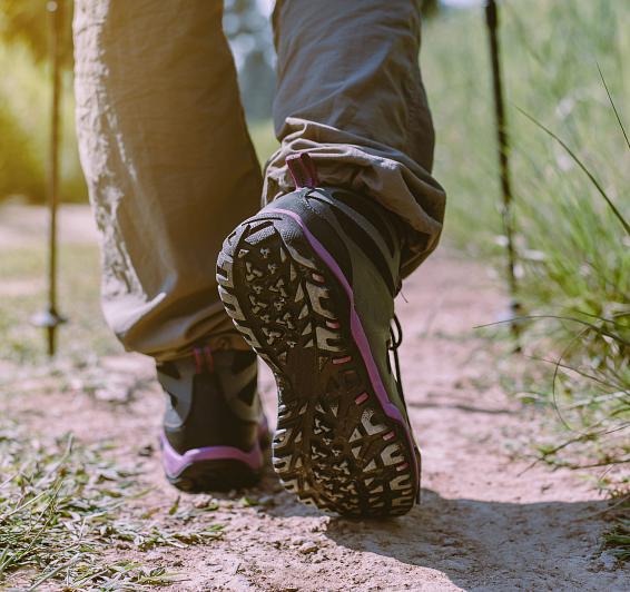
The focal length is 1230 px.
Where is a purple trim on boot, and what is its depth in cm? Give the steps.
Pixel: (356, 333)
Opposite edges: (289, 210), (419, 482)
Size in pixels = sqrt((419 - 289)^2 + (482 - 210)^2) = 301 px
Real size: about 22.5 cm
Depth = focal length * real size / size in pixels = 1230 * 22.5 / 301 = 91.9 cm
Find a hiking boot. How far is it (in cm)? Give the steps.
Pixel: (327, 345)
Opposite edges: (291, 165), (367, 515)
Size in pixels = sqrt((367 - 291)^2 + (515 - 165)^2) = 358 px
Real size: about 27.0 cm
Depth = focal length * real size / size in pixels = 1230 * 27.0 / 358 = 92.8 cm
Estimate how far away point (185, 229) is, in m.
1.118
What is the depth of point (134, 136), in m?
1.115
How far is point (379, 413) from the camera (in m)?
0.927
